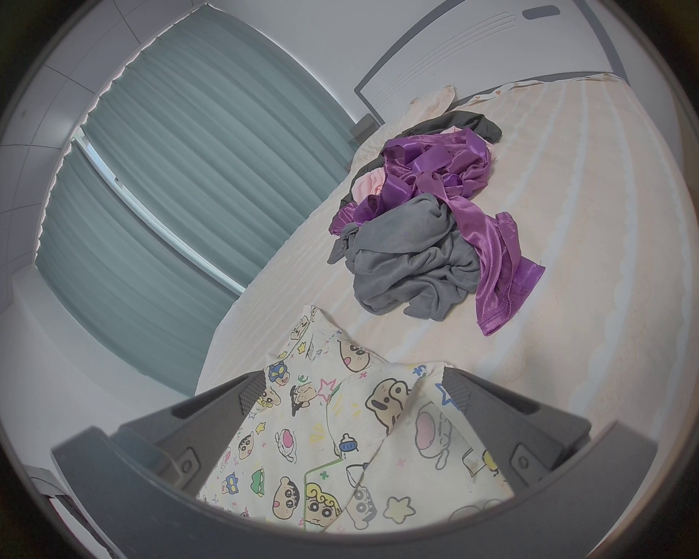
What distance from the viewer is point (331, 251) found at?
1.544 feet

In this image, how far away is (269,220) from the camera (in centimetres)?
136.8

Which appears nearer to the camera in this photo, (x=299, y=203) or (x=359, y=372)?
(x=359, y=372)

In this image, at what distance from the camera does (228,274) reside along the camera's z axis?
53.71 inches

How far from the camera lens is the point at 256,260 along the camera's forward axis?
4.657 feet

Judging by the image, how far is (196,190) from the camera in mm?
1072

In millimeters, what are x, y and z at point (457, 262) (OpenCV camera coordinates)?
(101, -15, 161)

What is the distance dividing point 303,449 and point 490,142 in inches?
22.97

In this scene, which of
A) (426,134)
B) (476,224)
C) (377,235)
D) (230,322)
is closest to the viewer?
(476,224)

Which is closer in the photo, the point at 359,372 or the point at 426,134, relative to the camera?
the point at 359,372

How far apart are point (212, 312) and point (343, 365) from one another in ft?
5.648

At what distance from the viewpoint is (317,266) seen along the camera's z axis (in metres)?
0.470

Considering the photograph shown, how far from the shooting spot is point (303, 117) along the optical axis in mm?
1199

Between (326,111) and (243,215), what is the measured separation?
110.0cm

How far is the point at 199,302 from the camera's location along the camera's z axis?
1.337m

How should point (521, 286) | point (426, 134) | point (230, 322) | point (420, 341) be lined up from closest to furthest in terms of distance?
point (521, 286)
point (420, 341)
point (426, 134)
point (230, 322)

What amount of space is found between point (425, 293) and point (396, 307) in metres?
0.046

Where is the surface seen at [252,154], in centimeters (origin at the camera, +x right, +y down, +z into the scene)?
(-73.3, -93.4, 115.8)

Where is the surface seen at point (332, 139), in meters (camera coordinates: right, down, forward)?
(-0.143, -1.175, 1.356)

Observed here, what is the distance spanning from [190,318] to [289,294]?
1533 millimetres

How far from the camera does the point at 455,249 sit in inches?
6.34

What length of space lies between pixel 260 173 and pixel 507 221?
155.1cm

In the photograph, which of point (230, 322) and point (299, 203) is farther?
point (299, 203)
